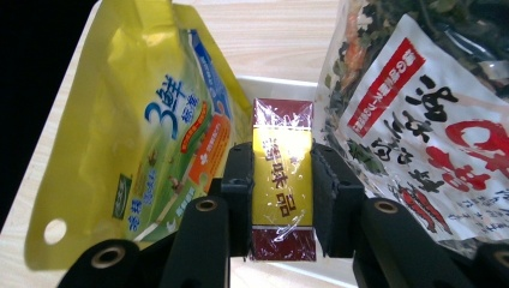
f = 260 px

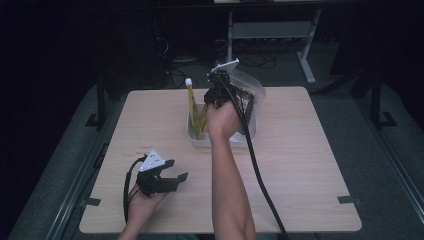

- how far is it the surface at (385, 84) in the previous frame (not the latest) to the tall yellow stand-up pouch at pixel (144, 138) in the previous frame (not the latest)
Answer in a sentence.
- A string stretched from the surface at (385, 84) in the previous frame (not the latest) to the tall yellow stand-up pouch at pixel (144, 138) in the previous frame (not the latest) would measure 4.6 in.
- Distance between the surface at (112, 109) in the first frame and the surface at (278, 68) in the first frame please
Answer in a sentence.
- The direct distance between the surface at (112, 109) in the first frame and the surface at (278, 68) in the first frame works out to 9.6 in.
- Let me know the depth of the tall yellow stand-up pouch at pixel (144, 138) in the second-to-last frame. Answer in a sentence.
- Measured from the camera, the tall yellow stand-up pouch at pixel (144, 138) in the second-to-last frame is 4.8 in away.
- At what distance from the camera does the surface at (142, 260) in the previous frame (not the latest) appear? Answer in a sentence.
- Along the camera's viewing axis, the surface at (142, 260) in the previous frame (not the latest) is 2.4 in out.
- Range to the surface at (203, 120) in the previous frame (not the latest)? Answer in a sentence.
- Relative to the camera, the surface at (203, 120) in the previous frame (not the latest) sits at a depth of 6.3 in.
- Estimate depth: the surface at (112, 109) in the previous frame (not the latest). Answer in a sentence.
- The depth of the surface at (112, 109) in the previous frame (not the latest) is 4.0 in.
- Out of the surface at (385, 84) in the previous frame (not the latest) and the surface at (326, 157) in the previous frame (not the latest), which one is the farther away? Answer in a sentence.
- From the camera's viewpoint, the farther of the surface at (385, 84) in the previous frame (not the latest) and the surface at (326, 157) in the previous frame (not the latest) is the surface at (385, 84) in the previous frame (not the latest).
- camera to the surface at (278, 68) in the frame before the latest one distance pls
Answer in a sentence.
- The depth of the surface at (278, 68) in the frame before the latest one is 12.5 in.
